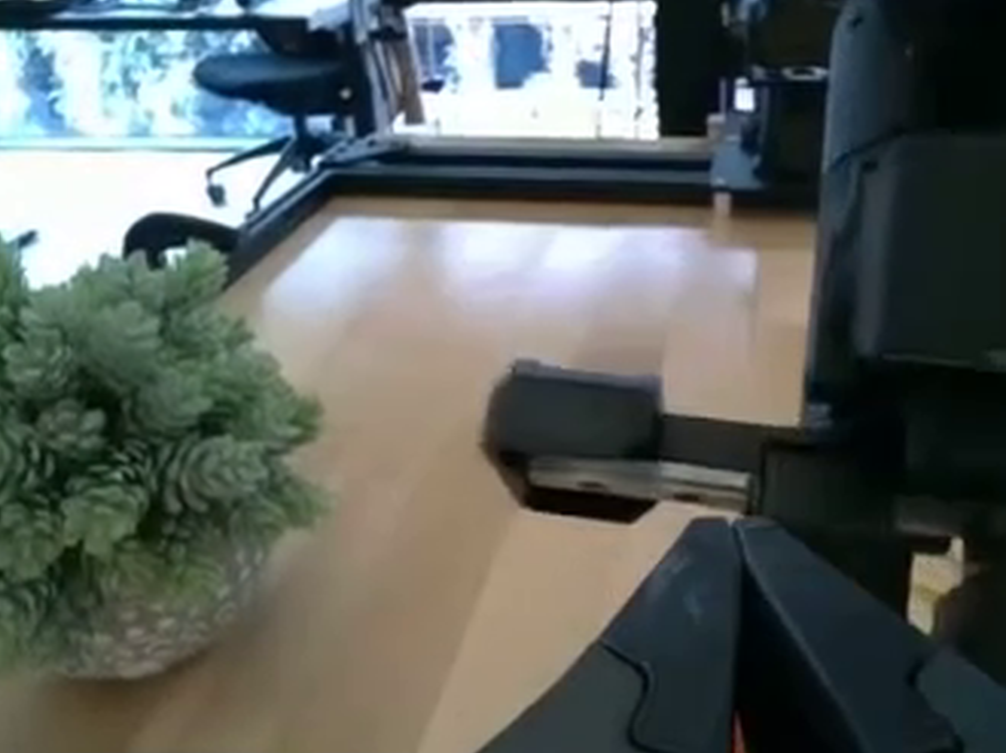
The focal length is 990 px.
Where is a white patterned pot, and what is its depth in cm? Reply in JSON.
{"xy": [144, 635], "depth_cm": 31.8}
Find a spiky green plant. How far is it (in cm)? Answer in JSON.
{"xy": [56, 474], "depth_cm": 27.6}
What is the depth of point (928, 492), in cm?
18.2
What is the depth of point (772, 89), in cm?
70.2
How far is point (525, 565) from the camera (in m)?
0.392
